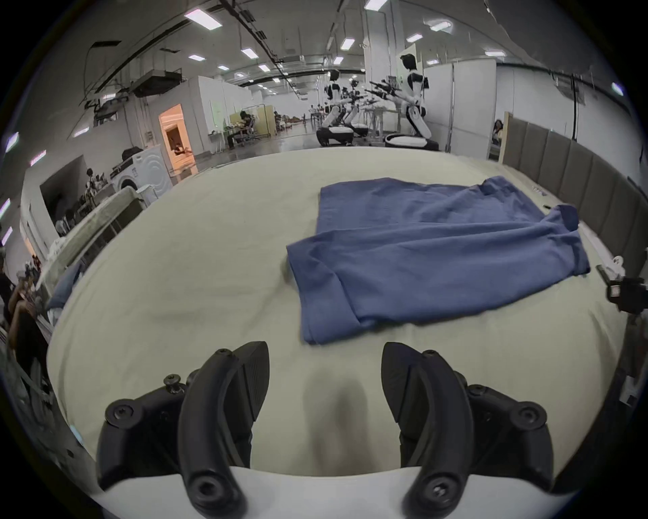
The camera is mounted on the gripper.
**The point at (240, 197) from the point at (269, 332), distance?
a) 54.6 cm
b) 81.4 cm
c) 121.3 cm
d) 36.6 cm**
d

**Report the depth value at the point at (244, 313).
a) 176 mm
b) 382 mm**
a

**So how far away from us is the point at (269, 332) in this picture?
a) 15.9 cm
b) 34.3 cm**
a

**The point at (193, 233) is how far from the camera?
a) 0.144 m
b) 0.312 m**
b

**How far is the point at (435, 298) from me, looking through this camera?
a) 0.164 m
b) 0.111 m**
a

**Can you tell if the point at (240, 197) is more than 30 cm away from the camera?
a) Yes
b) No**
a

